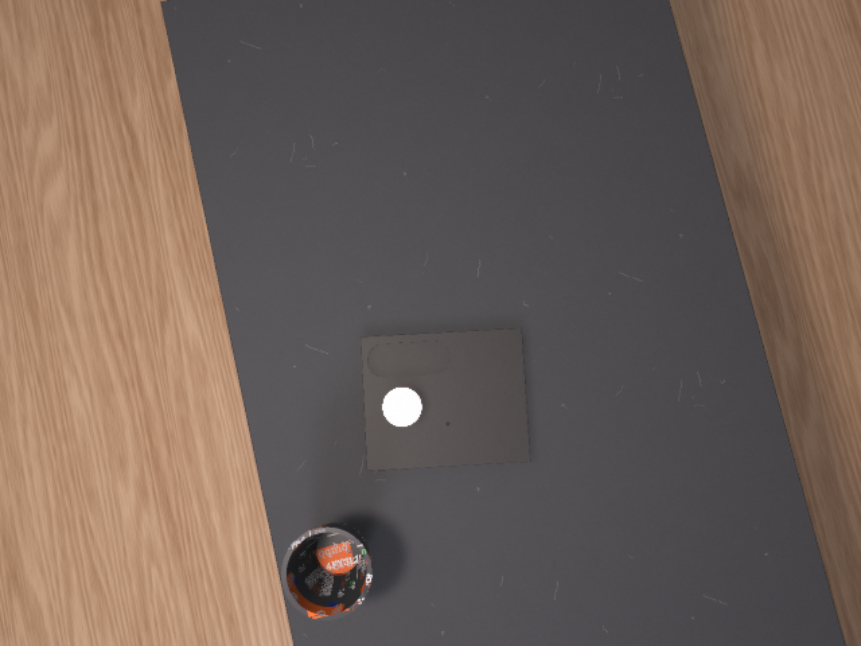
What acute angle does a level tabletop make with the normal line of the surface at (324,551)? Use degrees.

89

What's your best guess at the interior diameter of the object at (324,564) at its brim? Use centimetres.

8

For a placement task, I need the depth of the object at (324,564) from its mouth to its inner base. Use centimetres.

9

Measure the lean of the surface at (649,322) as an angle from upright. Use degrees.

90

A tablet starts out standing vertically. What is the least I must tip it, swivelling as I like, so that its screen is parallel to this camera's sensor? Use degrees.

85

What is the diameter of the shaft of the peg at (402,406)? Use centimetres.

4

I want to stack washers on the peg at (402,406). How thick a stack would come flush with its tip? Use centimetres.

1

